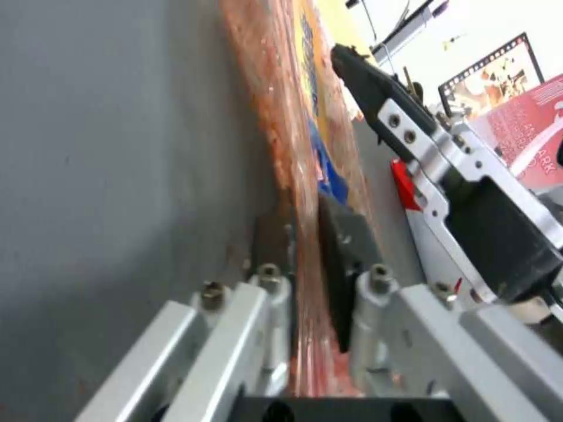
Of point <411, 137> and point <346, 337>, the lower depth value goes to point <346, 337>.
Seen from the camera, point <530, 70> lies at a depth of 120.2 cm.
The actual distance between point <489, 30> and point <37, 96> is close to 393.8 cm.
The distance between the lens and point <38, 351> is 7.2 cm.
